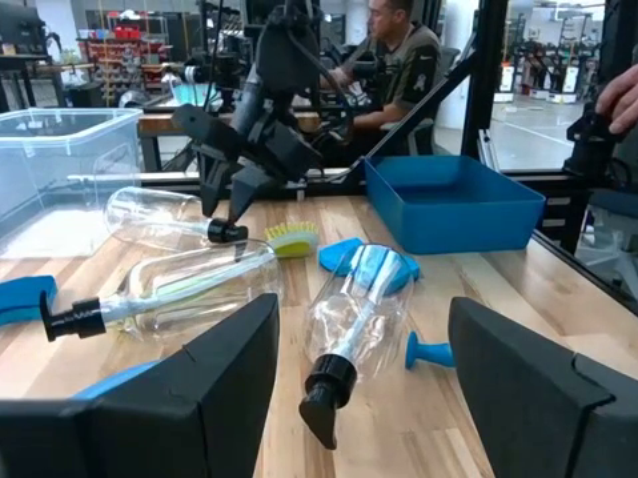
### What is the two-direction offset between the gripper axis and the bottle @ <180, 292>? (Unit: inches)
5.5 inches left and 4.2 inches down.

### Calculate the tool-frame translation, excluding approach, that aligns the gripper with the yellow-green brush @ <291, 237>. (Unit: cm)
6.3 centimetres left and 11.7 centimetres down.

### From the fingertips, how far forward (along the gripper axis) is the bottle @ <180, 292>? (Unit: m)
0.230 metres.

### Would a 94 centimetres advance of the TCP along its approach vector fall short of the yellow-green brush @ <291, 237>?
No.

